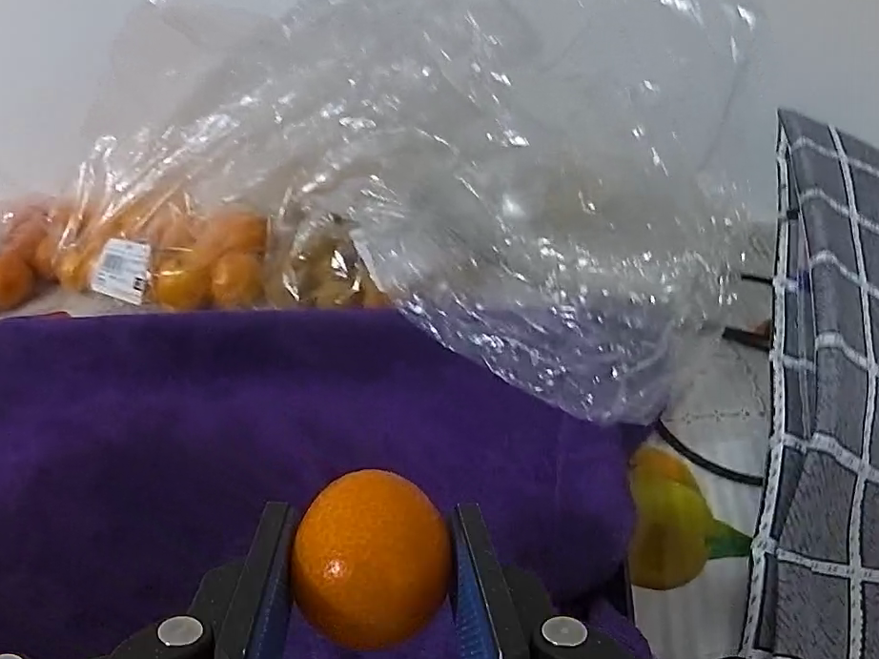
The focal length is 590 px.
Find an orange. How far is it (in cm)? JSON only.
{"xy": [373, 545], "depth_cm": 10.2}
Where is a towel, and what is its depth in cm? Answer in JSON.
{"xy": [82, 468], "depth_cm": 24.7}
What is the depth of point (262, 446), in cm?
24.5
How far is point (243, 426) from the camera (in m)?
0.26
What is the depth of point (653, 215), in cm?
20.5
